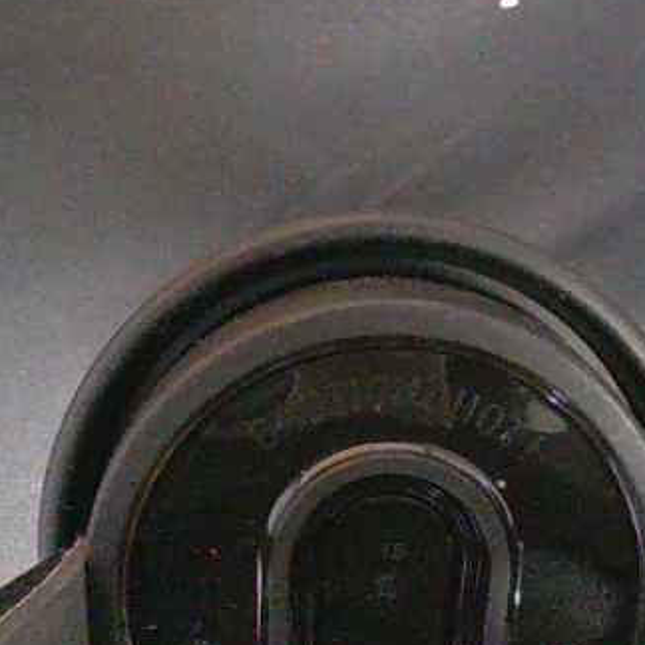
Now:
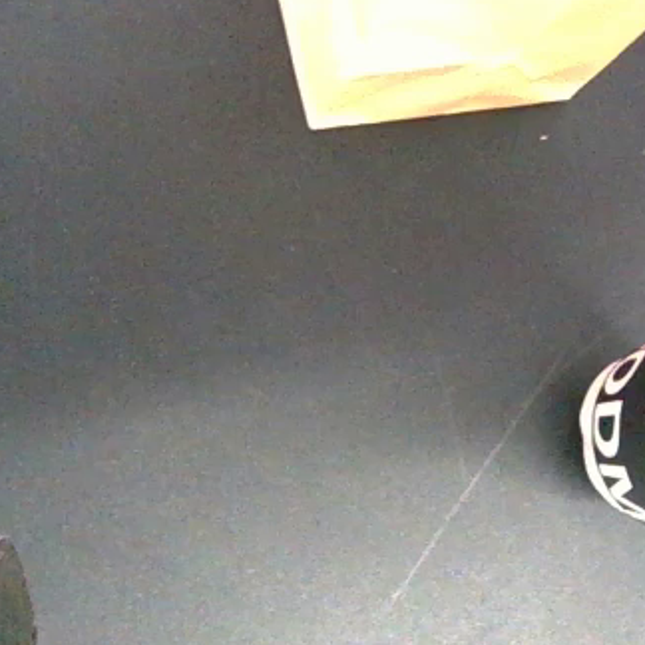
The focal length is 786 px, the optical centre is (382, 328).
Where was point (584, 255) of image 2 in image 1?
[287, 117]
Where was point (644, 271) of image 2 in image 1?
[393, 128]
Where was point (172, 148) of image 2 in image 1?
out of view
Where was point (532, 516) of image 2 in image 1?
hidden
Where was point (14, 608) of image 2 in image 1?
on the gripper
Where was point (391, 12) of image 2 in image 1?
out of view
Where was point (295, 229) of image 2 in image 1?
out of view
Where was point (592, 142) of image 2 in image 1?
out of view
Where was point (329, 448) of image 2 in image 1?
out of view
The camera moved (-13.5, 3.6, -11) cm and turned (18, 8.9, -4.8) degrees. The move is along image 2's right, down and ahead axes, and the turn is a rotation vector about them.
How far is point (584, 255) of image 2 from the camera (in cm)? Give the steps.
In image 1: (287, 117)
Lens distortion: small
Without the rotation = (287, 117) rotated by (-18, -8.9, 4.8) degrees = (172, 354)
Shift in x = 172 - 584 = -412 px
Pixels from centre = 172 - 382 = -210 px
Depth = (focal length * move right - pixels from centre * move ahead) / shift = (786 * (-13.5) - (-210) * (-11)) / (-412) = (-10611 - 2310) / (-412) = -12921 / (-412) = 31.4 cm
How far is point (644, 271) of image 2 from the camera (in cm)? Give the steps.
In image 1: (393, 128)
Lens distortion: small
Without the rotation = (393, 128) rotated by (-18, -8.9, 4.8) degrees = (277, 375)
Shift in x = 277 - 644 = -367 px
Pixels from centre = 277 - 382 = -105 px
Depth = (focal length * move right - pixels from centre * move ahead) / shift = (786 * (-13.5) - (-105) * (-11)) / (-367) = (-10611 - 1155) / (-367) = -11766 / (-367) = 32.1 cm
